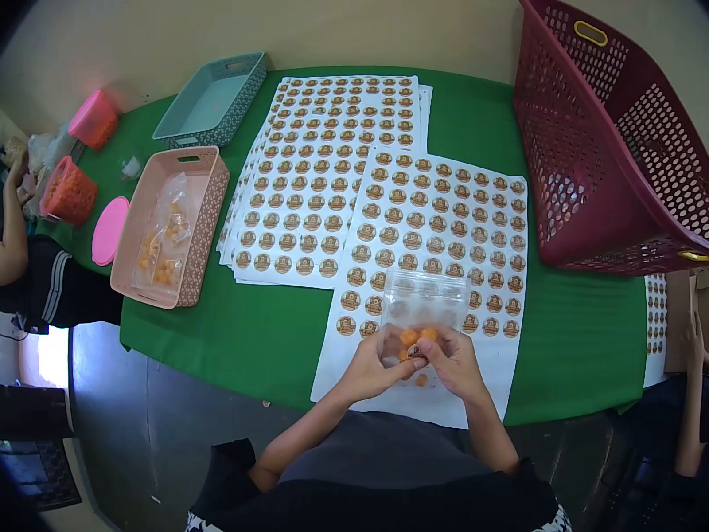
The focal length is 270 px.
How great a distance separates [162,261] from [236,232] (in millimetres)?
184

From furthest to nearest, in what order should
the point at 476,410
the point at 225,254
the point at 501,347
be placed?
the point at 225,254, the point at 501,347, the point at 476,410

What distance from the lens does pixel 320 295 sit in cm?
43.6

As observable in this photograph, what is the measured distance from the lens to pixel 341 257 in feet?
1.467

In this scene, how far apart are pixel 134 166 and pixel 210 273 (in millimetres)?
450

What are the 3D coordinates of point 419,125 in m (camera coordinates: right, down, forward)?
(0.134, -0.293, 0.501)

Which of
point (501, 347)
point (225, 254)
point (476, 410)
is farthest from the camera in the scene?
point (225, 254)

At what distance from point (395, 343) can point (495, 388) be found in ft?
0.691

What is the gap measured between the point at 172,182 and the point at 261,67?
1.261ft

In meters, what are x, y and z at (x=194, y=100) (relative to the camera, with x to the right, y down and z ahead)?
(-0.483, -0.484, 0.594)

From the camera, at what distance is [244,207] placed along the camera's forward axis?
483 mm

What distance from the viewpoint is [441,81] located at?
54.4 cm

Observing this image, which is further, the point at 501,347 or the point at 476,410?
the point at 501,347

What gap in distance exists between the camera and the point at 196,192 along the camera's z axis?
1.628ft

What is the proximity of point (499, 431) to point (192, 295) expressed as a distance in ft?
1.756

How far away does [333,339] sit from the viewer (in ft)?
1.375

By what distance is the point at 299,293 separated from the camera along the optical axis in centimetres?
44.2

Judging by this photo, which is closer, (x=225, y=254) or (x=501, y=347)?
(x=501, y=347)

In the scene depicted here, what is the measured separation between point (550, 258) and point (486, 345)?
184 millimetres

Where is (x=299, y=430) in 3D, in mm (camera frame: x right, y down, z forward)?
(-73, 211, 299)

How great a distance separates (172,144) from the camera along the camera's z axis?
1.688 feet

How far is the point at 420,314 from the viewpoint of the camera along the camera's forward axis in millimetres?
413
